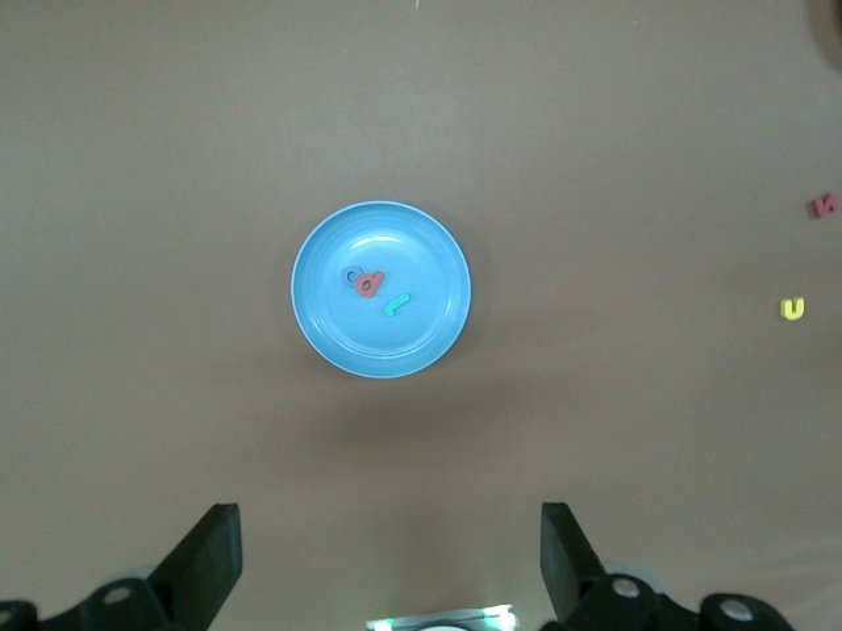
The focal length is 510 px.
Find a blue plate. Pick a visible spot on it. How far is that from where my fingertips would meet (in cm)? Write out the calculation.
Where the fingertips would meet: pixel (393, 513), depth ≈ 16.4 cm
Blue plate: pixel (382, 279), depth ≈ 58.0 cm
Ahead = object depth - fingertip depth = 58.0 - 16.4 = 41.6 cm
Right of the fingertips ≈ -3.8 cm
Down from the fingertips ≈ -11.0 cm
Total distance = √(ahead² + right² + down²) = √(41.6² + (-3.8)² + (-11.0)²) = 43.2 cm
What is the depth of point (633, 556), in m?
0.67
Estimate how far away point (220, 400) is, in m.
0.61
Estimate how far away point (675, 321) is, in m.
0.61
